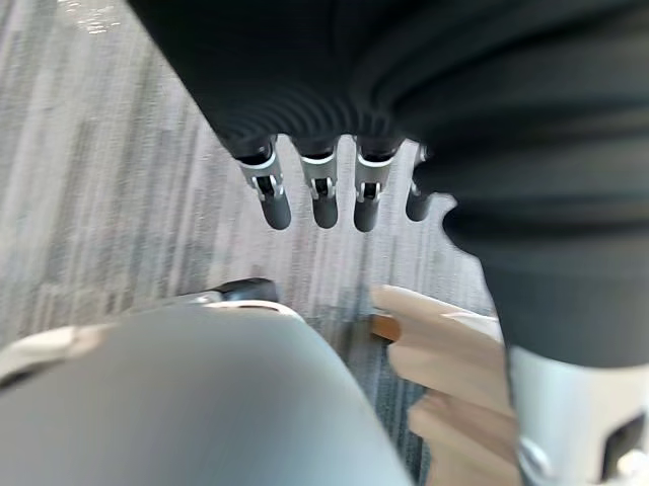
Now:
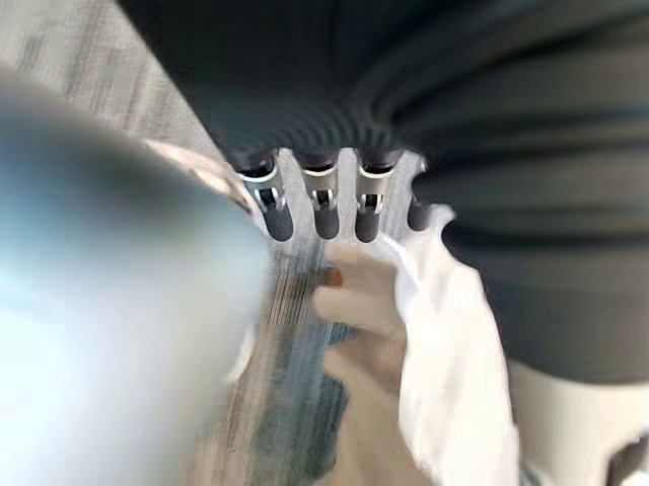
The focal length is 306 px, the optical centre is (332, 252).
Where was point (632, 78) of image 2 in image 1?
on the gripper
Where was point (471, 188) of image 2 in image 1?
on the gripper
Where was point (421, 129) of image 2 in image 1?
on the gripper
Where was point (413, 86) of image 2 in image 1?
on the gripper
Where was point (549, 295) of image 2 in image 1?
on the gripper
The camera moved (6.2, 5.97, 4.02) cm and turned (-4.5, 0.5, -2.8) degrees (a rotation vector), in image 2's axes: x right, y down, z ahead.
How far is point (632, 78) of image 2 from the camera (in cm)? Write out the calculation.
In image 1: it moves with the camera, so can't triangulate
Depth by eye ≈ 4.3 cm
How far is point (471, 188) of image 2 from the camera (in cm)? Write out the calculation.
In image 1: it moves with the camera, so can't triangulate
Depth by eye ≈ 6.1 cm
